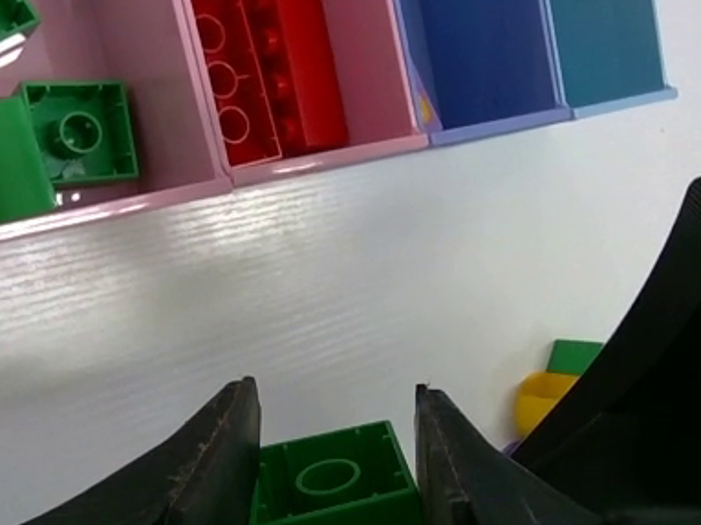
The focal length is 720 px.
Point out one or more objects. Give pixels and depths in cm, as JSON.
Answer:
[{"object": "green brick", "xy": [332, 503], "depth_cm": 13.3}, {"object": "narrow pink bin", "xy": [330, 154], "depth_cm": 22.5}, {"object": "purple-blue bin", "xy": [474, 0], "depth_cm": 31.0}]

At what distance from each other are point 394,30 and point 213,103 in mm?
73

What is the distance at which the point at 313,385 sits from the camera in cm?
30.3

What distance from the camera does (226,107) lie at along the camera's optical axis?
0.267 meters

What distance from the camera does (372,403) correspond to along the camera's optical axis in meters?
0.318

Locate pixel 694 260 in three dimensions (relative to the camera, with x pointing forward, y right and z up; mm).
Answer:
(149, 72, 0)

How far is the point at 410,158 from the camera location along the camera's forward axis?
1.097ft

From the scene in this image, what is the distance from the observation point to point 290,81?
0.266 metres

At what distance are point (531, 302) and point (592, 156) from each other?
0.313 ft

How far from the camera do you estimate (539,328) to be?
37.8cm

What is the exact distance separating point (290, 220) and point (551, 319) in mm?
165

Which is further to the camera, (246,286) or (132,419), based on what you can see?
(246,286)

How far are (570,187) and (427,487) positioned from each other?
1.013 ft

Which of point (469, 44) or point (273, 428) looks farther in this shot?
point (469, 44)

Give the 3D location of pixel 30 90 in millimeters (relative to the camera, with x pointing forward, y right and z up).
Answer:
(229, -100, 53)

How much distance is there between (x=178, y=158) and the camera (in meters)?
0.226

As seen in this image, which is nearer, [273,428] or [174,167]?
[174,167]

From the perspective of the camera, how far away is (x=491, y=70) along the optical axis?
310 mm
